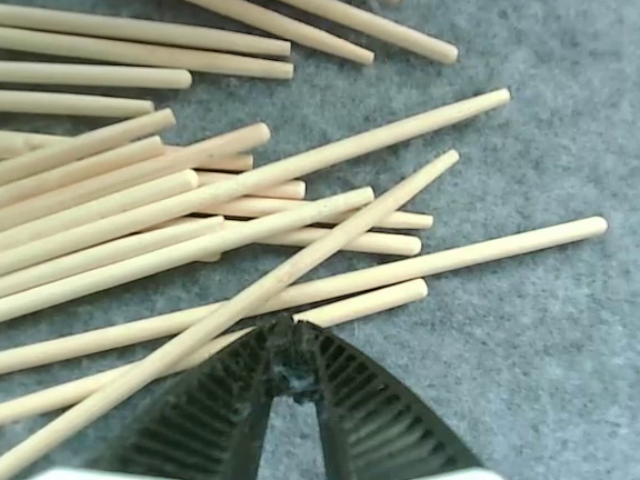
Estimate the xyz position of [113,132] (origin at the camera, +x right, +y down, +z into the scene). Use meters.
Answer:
(-0.053, -0.028, 0.131)

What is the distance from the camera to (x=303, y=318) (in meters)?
0.14

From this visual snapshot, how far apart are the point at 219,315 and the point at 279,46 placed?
0.08m

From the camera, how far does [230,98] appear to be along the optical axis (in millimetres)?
147

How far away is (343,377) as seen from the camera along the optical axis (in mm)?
102

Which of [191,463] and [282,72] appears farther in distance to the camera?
[282,72]

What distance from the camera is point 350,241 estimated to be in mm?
138

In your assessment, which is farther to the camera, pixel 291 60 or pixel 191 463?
pixel 291 60

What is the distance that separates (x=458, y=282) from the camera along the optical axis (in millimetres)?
144

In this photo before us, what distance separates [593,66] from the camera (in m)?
0.16

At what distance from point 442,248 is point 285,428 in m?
0.07

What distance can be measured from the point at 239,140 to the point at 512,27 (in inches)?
3.77

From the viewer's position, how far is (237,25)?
0.15 m

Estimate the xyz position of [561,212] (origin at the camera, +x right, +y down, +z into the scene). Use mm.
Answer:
(73, -8, 150)

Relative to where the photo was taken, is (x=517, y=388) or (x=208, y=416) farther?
(x=517, y=388)

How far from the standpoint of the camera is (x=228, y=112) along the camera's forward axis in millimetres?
146

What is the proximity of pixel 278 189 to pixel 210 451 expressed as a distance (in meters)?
0.07

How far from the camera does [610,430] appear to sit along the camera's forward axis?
142 mm

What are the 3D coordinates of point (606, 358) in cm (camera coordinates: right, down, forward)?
(8.3, 3.4, 14.5)

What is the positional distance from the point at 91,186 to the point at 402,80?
0.307 feet

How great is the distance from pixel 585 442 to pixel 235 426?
10.5 centimetres
